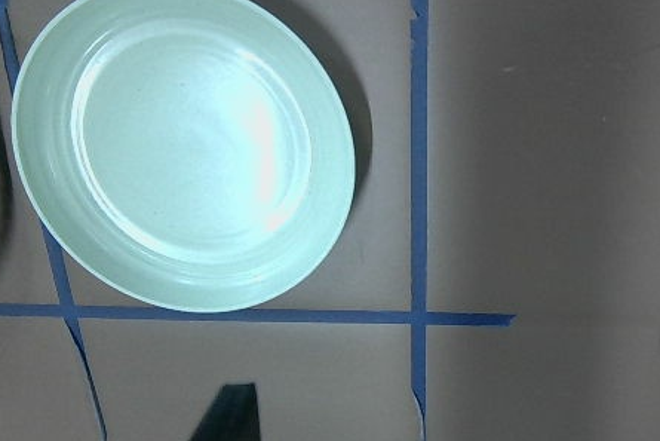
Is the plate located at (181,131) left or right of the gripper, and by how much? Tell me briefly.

Maybe 15.5 centimetres to the left.

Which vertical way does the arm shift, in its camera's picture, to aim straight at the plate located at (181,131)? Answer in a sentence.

That's a move up.

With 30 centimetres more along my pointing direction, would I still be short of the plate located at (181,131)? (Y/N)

N.

